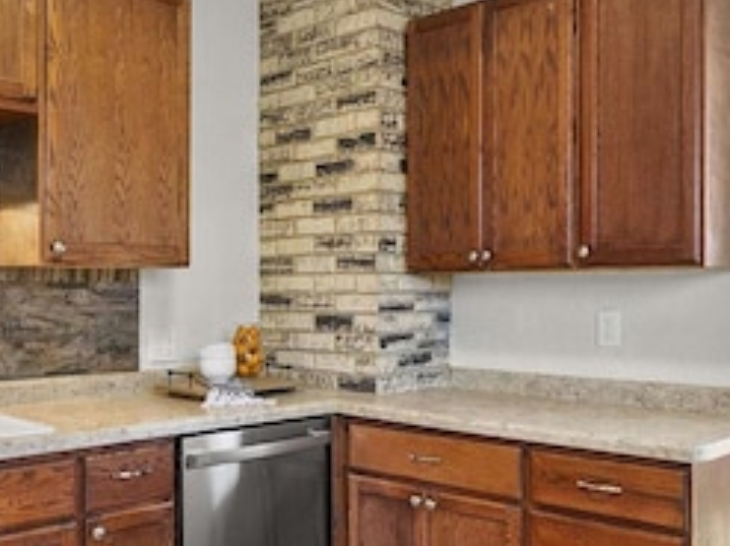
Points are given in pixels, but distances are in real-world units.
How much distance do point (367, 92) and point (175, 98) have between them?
0.69 m

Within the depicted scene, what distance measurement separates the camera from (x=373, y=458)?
2930 mm

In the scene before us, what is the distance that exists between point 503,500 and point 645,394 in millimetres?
697

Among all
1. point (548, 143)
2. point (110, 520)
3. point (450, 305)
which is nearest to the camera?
point (110, 520)

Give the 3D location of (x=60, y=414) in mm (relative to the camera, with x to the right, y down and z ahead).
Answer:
(-933, 436, 2708)

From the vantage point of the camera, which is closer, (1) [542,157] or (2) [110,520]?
(2) [110,520]

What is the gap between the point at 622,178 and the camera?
8.92 ft

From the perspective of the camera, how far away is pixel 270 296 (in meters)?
3.64

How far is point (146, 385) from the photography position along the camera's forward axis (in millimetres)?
3307

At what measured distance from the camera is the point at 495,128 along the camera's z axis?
3.04 metres

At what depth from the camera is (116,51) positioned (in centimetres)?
292

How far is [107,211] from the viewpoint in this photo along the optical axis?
2.89 meters

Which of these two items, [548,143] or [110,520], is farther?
[548,143]

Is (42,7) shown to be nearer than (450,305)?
Yes

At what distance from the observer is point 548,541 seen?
98.8 inches

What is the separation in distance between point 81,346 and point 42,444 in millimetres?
886

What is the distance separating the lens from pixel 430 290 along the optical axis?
3.45 metres

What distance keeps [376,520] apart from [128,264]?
1.18 meters

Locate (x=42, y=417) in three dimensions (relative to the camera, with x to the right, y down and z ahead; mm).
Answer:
(-971, 437, 2662)

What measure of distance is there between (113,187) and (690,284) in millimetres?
1885

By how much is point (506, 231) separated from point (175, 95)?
122cm

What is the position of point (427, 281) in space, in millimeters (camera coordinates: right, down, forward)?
(232, 37, 3442)

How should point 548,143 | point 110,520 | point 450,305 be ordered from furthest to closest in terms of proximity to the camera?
point 450,305
point 548,143
point 110,520
